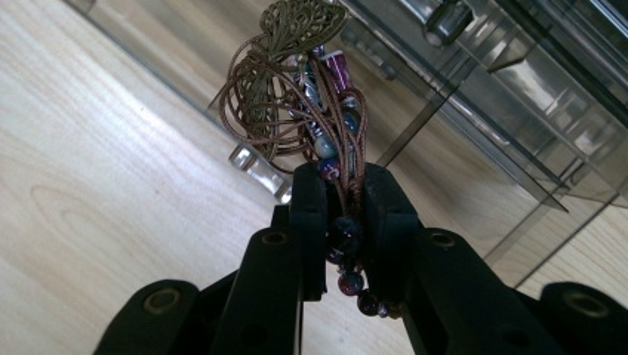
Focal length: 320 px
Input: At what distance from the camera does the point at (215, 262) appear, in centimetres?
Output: 19.3
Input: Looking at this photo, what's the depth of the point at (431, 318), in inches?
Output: 2.5
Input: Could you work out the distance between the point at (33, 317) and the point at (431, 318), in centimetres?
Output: 24.3
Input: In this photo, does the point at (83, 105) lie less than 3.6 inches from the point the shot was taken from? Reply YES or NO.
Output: NO
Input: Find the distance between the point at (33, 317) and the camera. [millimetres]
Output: 196
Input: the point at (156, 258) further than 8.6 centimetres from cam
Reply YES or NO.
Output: YES
